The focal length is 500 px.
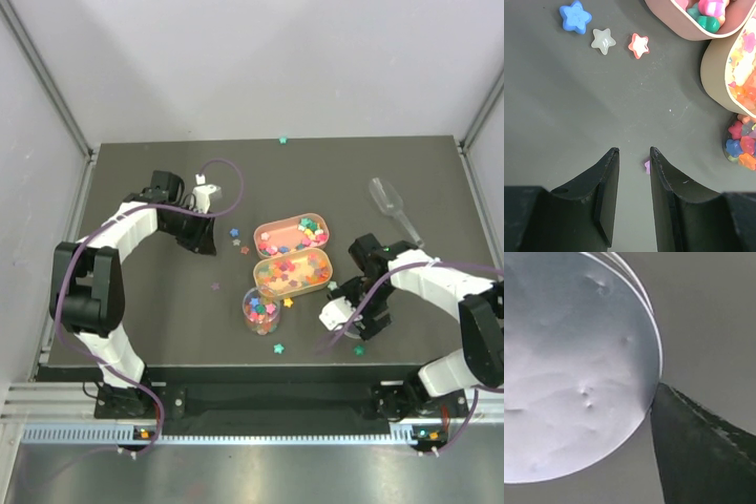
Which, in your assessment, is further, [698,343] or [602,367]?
[698,343]

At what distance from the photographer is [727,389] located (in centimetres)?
17.0

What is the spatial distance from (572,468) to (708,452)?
0.182ft

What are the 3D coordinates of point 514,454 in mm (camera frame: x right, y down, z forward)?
(-34, 23, 147)

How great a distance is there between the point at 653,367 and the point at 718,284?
3.0cm

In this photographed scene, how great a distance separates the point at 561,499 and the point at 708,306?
0.089m

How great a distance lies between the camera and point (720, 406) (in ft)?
0.571

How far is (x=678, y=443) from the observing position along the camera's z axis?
13.0 centimetres

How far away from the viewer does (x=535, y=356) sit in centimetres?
13.0

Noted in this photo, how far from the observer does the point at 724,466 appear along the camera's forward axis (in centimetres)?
10.3

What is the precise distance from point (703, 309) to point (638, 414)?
36mm

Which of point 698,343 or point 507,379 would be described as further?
point 698,343

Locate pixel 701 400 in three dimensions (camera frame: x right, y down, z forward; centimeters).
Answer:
(2.2, 0.7, 17.1)

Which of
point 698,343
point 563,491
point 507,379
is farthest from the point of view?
point 563,491

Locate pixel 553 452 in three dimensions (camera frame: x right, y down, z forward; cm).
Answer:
(-2.3, 2.2, 14.9)

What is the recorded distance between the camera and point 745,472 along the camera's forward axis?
95 mm

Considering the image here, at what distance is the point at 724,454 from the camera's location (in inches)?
4.07

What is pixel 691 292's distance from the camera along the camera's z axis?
0.481 ft

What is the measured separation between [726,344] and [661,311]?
0.080ft

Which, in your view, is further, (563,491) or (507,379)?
(563,491)

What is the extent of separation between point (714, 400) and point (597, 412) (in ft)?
0.148

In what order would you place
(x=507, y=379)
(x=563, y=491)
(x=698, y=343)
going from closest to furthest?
1. (x=507, y=379)
2. (x=698, y=343)
3. (x=563, y=491)

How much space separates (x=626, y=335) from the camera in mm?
134
